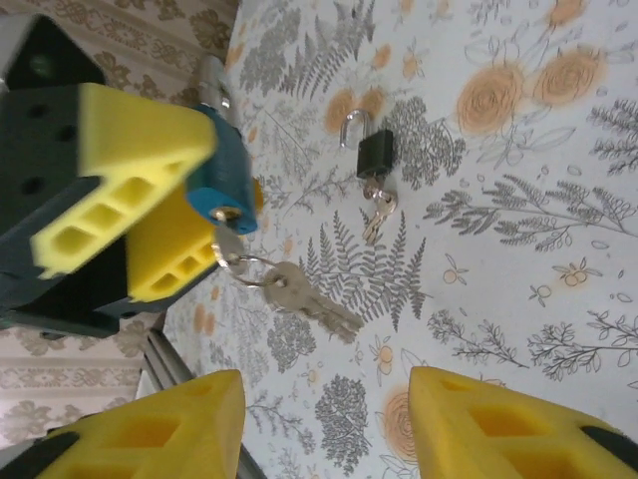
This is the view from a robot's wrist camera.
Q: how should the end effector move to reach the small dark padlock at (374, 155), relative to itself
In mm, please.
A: Right: 38 mm, up: 9 mm, forward: 205 mm.
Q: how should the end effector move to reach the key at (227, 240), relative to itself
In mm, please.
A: Left: 33 mm, up: 15 mm, forward: 51 mm.
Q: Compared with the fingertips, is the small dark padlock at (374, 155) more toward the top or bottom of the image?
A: Top.
